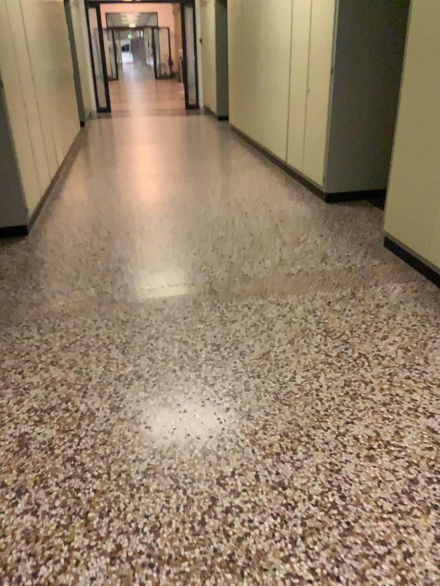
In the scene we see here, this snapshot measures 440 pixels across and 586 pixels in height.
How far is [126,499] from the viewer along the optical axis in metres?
1.65

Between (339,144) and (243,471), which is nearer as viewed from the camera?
(243,471)

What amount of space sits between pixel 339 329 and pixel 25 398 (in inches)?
62.1

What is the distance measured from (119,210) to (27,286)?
1.60 metres

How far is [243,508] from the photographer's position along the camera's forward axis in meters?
1.61

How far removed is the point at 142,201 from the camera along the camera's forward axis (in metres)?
4.78

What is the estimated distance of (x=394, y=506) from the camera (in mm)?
1603

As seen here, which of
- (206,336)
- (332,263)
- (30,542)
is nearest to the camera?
(30,542)

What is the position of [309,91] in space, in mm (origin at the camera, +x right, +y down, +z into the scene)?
(880, -1902, 4762)

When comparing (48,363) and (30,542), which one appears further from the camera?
(48,363)

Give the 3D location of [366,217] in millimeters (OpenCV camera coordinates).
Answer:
(1301, -610, 4309)

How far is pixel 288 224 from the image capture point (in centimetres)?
414

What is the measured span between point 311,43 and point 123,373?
384 centimetres

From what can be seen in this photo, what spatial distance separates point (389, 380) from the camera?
219 centimetres

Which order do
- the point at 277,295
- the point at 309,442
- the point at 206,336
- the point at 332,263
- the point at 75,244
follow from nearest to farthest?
the point at 309,442
the point at 206,336
the point at 277,295
the point at 332,263
the point at 75,244

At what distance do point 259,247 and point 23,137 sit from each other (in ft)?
7.12

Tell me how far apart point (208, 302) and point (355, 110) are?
251 centimetres

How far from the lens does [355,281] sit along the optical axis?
3.11 meters

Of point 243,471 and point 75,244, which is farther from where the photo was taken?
point 75,244

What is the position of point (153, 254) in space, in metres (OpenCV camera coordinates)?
(-0.48, -0.24, 3.62)

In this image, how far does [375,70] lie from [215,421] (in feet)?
11.7

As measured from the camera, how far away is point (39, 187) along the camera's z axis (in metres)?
4.68

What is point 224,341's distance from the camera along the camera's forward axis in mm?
2537
